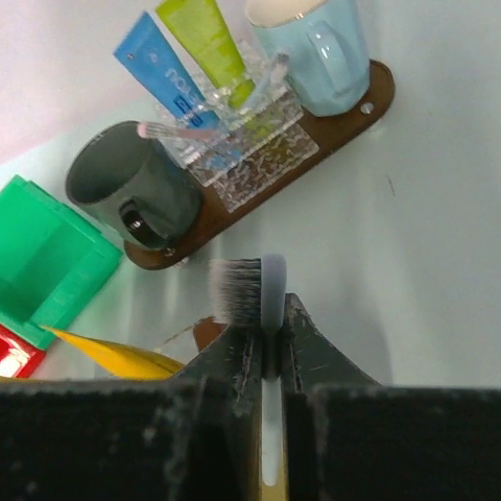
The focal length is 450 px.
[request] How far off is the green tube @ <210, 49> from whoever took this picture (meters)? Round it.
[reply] Approximately 0.36 meters.
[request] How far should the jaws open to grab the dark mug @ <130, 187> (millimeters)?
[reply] Somewhere near 77 millimeters.
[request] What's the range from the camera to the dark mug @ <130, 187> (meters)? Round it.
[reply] The camera is 0.35 meters from the dark mug @ <130, 187>.
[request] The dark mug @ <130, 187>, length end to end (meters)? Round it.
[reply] 0.12 meters.
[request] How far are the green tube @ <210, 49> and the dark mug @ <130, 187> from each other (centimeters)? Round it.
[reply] I get 13 centimeters.
